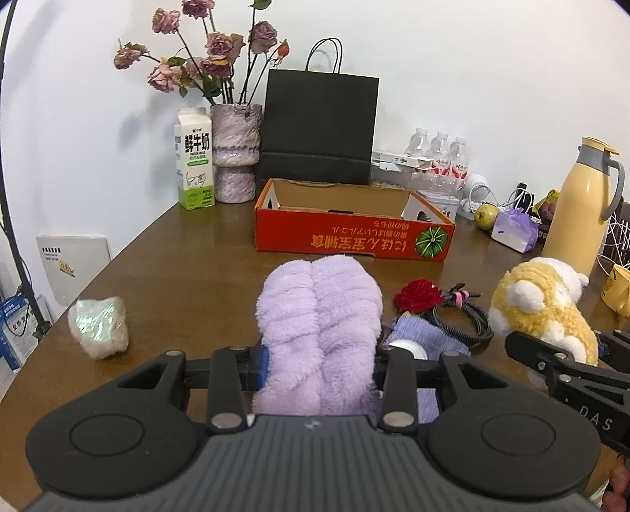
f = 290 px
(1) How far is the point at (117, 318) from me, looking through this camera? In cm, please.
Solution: 22.5
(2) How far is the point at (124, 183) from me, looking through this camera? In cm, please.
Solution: 74.8
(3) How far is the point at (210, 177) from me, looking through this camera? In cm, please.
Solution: 62.8
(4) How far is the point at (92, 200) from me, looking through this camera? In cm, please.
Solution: 76.0
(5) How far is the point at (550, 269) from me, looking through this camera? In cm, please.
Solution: 15.5
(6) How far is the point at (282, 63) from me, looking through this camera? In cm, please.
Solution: 62.6
